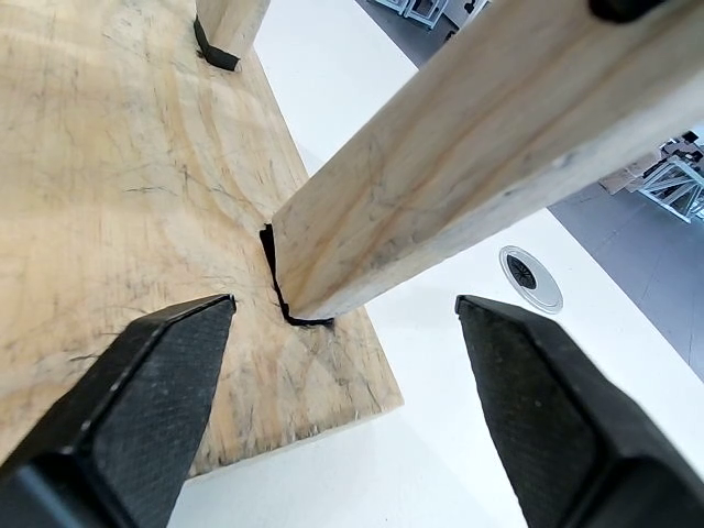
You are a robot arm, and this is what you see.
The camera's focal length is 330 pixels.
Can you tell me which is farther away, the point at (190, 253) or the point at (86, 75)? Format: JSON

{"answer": "point at (86, 75)"}

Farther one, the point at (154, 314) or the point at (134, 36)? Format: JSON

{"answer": "point at (134, 36)"}

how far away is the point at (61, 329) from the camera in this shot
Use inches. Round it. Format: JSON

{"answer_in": 3}

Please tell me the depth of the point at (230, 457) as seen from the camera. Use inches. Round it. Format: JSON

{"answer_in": 4}

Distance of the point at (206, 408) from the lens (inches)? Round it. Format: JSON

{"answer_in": 3}

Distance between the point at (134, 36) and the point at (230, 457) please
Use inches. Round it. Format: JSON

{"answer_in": 7}

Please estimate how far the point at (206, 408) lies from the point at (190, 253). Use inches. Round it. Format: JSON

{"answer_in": 2}

